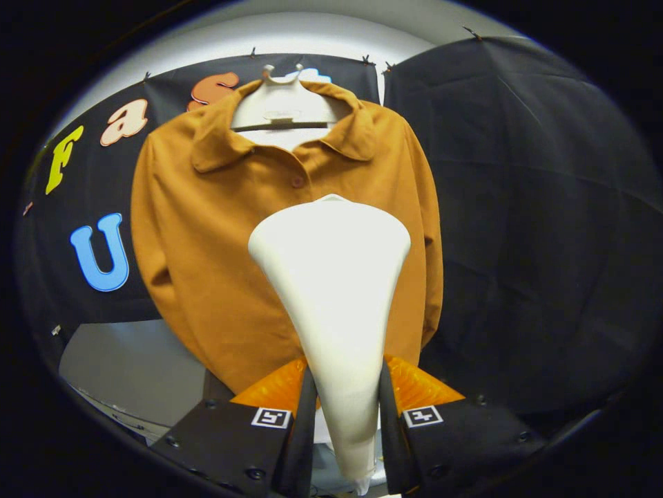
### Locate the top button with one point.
<298, 182>

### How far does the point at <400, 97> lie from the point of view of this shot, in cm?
82.2 cm

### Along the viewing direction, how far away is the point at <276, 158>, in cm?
24.5 cm

